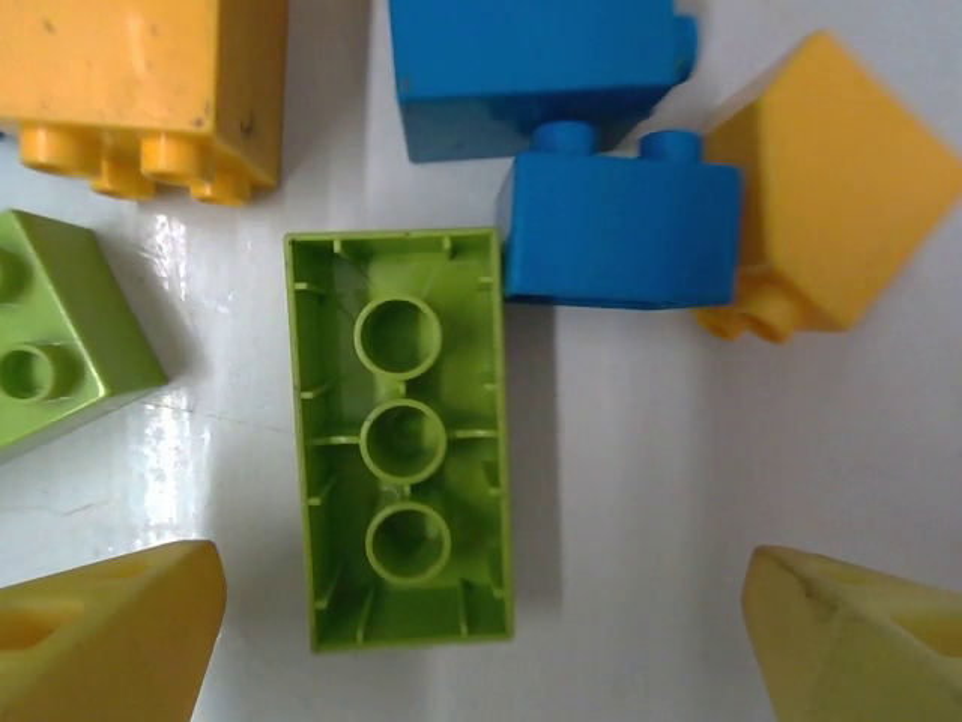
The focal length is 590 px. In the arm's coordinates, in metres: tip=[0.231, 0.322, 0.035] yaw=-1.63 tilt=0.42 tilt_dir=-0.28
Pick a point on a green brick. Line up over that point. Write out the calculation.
Green brick: pixel (396, 312)
Going straight down, the gripper lands at: (482, 556)
Gap right in the picture ≈ -0.014 m
Gap up in the picture ≈ 0.041 m
Picture right, in the arm's axes = (cos(yaw), sin(yaw)) = (cos(-1.63), sin(-1.63)) = (-0.059, -0.998)
Picture up, in the arm's axes = (-sin(yaw), cos(yaw)) = (0.998, -0.059)
Move = gap right * picture right + gap up * picture up = -0.014 * (-0.059, -0.998) + 0.041 * (0.998, -0.059) = (0.042, 0.012) m
New position = tip + move = (0.231, 0.322) + (0.042, 0.012) = (0.273, 0.334) m
Length of the move = sqrt(0.042^2 + 0.012^2) = 0.044 m
Lined up before the move (within 0.02 m)? 0.044 >= 0.02, so no
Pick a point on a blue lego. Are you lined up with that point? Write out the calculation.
Blue lego: pixel (489, 71)
Going straight down, the gripper lands at: (482, 556)
Gap right in the picture ≈ -0.001 m
Gap up in the picture ≈ 0.072 m
Picture right, in the arm's axes = (cos(yaw), sin(yaw)) = (cos(-1.63), sin(-1.63)) = (-0.059, -0.998)
Picture up, in the arm's axes = (-sin(yaw), cos(yaw)) = (0.998, -0.059)
Move = gap right * picture right + gap up * picture up = -0.001 * (-0.059, -0.998) + 0.072 * (0.998, -0.059) = (0.072, -0.003) m
New position = tip + move = (0.231, 0.322) + (0.072, -0.003) = (0.303, 0.319) m
Length of the move = sqrt(0.072^2 + (-0.003)^2) = 0.072 m
Lined up (within 0.02 m)? 0.072 >= 0.02, so no
